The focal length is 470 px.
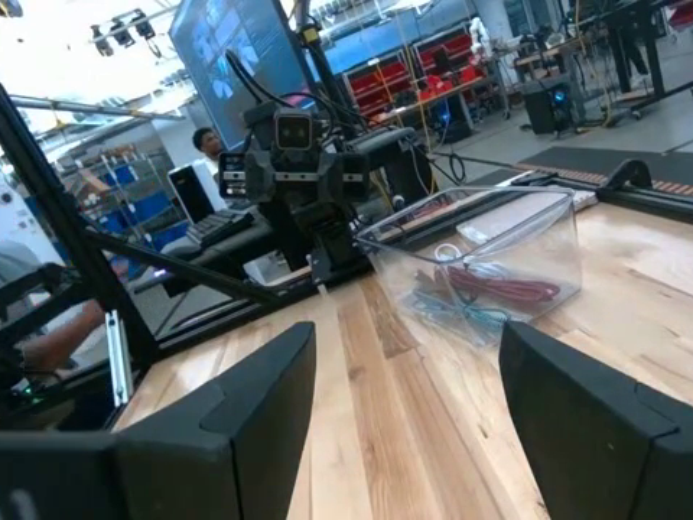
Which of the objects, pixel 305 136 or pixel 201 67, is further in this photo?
pixel 201 67

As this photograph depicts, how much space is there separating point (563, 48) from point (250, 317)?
450.7 cm

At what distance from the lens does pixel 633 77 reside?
13.435 feet

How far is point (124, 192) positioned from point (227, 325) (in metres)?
4.160

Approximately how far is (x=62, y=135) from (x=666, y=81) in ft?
18.399

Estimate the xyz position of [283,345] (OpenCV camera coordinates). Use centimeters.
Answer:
(-1.2, 1.7, 9.1)

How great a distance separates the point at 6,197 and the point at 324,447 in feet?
15.971

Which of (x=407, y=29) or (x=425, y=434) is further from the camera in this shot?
(x=407, y=29)

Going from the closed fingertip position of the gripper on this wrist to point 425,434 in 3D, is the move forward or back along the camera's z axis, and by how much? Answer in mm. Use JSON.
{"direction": "forward", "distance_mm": 238}

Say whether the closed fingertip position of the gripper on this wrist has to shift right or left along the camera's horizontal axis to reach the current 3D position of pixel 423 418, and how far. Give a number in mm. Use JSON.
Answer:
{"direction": "right", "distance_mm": 47}

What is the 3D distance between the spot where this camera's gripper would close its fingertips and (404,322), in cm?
42.3

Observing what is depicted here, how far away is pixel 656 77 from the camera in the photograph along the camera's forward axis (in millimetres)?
3970

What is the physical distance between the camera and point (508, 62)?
4.554 meters

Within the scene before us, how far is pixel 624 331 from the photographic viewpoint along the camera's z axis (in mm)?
368

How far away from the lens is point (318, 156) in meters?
0.610

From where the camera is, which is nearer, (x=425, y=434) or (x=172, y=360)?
(x=425, y=434)

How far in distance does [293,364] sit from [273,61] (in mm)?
1190

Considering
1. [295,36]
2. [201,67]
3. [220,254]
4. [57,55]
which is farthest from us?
[57,55]

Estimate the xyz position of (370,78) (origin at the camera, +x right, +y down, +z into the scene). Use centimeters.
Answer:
(23.5, -176.0, 452.2)

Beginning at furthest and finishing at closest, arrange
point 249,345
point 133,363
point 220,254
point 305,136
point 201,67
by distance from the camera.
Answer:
point 201,67, point 220,254, point 133,363, point 249,345, point 305,136

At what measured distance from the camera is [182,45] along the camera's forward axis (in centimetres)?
158.3

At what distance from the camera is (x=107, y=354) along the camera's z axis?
2.729ft

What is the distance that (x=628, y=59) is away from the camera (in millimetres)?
4058

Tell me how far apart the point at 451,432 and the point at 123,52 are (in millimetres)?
5030

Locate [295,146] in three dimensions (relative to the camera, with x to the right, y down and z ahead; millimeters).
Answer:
(-65, -145, 601)

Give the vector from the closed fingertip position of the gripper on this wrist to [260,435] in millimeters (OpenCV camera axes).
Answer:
(-27, 7, -38)

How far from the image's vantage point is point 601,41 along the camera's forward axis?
4086 mm
